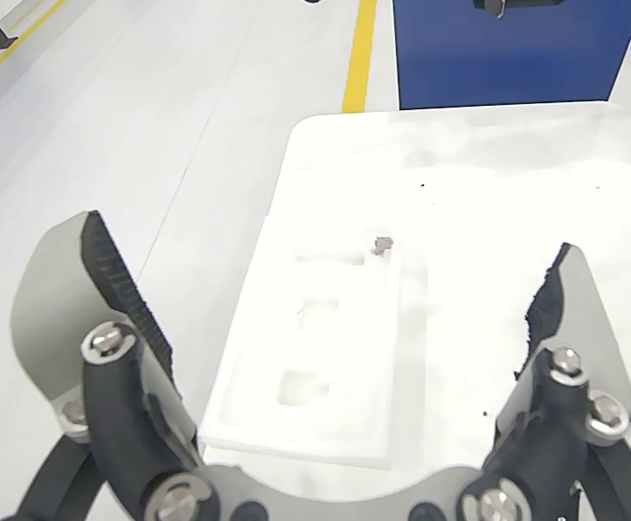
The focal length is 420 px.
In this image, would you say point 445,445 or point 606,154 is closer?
point 445,445

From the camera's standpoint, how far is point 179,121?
6.235ft

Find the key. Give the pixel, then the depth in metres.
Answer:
(382, 243), 0.552 metres

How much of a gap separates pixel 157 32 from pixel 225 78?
805 millimetres

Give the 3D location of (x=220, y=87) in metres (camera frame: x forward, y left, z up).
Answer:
(1.992, 0.460, 0.833)

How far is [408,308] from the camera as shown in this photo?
53.4 cm

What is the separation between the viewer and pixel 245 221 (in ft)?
4.894

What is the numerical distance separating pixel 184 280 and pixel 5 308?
642 millimetres

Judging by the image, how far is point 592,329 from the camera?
89 millimetres

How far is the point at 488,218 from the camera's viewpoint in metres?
0.583

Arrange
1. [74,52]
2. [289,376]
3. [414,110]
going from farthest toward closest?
[74,52] > [414,110] > [289,376]

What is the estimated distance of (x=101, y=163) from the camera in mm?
1843

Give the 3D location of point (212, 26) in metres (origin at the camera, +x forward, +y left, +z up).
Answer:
(2.361, 0.602, 1.359)

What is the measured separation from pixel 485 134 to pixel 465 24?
7.57 inches

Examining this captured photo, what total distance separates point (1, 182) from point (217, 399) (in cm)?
200.7

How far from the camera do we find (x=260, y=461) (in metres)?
0.444

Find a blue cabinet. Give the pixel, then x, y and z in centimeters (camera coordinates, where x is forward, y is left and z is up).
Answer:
[517, 31], at (65.4, -34.3, 38.9)

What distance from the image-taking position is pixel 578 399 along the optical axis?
0.077 meters

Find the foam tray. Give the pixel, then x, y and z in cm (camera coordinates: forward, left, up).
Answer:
[334,389], at (46.7, -2.1, -14.0)
